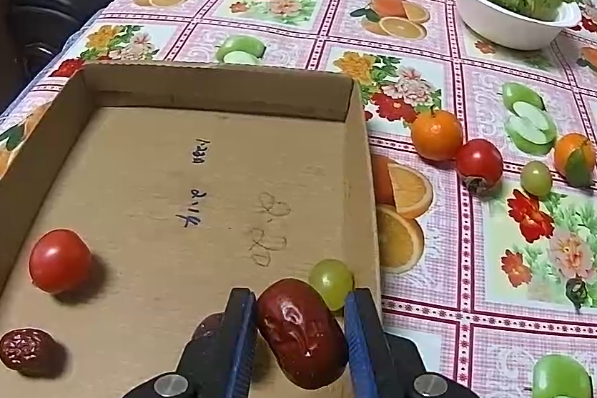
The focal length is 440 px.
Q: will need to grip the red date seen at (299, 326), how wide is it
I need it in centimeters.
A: ~1.9cm
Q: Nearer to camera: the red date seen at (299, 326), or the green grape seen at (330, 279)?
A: the red date
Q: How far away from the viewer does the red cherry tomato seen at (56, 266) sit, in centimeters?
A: ~19.3cm
